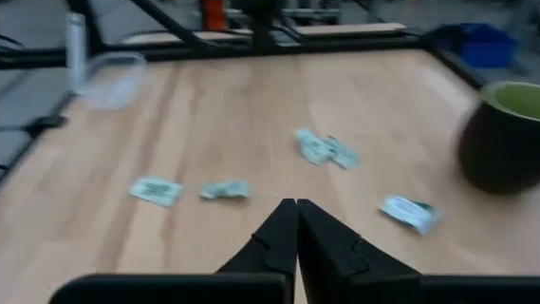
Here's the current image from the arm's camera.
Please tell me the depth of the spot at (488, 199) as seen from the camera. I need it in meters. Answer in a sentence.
Relative to the camera, the spot at (488, 199) sits at a depth of 0.359m.

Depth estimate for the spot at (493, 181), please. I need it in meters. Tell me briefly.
The spot at (493, 181) is at a depth of 0.344m.

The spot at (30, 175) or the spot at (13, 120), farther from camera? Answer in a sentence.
In terms of distance to the camera, between the spot at (30, 175) and the spot at (13, 120) the larger belongs to the spot at (13, 120).

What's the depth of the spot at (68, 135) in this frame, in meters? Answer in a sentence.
From the viewpoint of this photo, the spot at (68, 135) is 0.452m away.

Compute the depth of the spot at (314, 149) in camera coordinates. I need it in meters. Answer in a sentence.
The camera's distance to the spot at (314, 149) comes out to 0.423m.

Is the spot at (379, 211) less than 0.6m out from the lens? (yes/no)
Yes

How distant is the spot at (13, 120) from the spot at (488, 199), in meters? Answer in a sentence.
Measured point to point, the spot at (488, 199) and the spot at (13, 120) are 2.566m apart.

